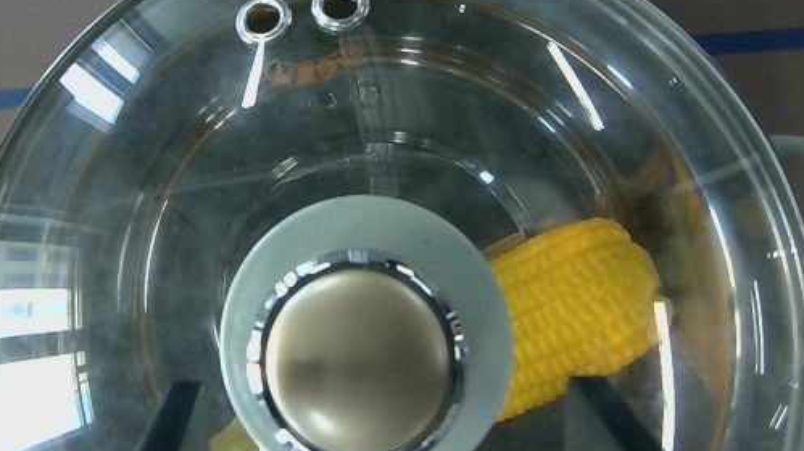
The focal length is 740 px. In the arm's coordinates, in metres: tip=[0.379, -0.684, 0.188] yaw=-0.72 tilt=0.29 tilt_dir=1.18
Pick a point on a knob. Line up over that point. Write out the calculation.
Knob: at (361, 358)
Going straight down, the gripper lands at: (384, 407)
Offset right in the image ≈ -0.005 m
Offset up in the image ≈ 0.012 m
Image right, in the arm's axes = (cos(yaw), sin(yaw)) = (cos(-0.72), sin(-0.72)) = (0.752, -0.659)
Image up, in the arm's axes = (-sin(yaw), cos(yaw)) = (0.659, 0.752)
Move = offset right × image right + offset up × image up = -0.005 × (0.752, -0.659) + 0.012 × (0.659, 0.752) = (0.004, 0.012) m
Goal = tip + move = (0.379, -0.684) + (0.004, 0.012) = (0.383, -0.672) m
Length of the move = √(0.004² + 0.012²) = 0.013 m
Lined up already (within 0.02 m)? 0.013 < 0.02, so yes
